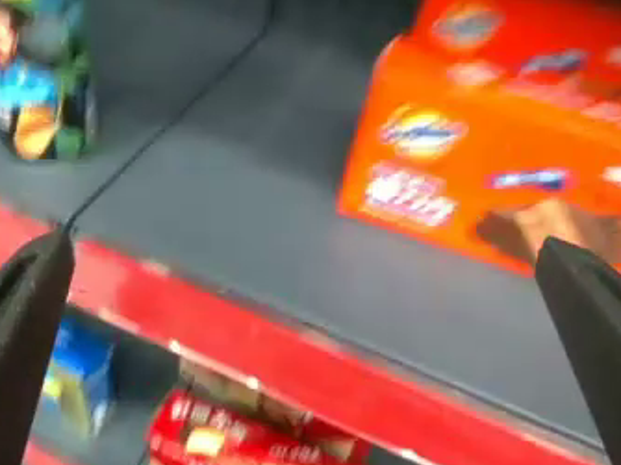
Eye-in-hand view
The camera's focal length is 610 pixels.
| nearer item, pixel (529, 50) vs pixel (160, 445) | pixel (529, 50) |
| distance to pixel (56, 417) minus distance to pixel (494, 30) (cm) | 24.3 |
| pixel (432, 193) z-depth (cm) | 34.6 |
| estimated depth of pixel (443, 225) (cm) | 35.8 |
| range to pixel (380, 297) (cm) | 33.3 |
| Euclidean pixel (160, 445)–pixel (443, 225) (cm) | 37.4 |
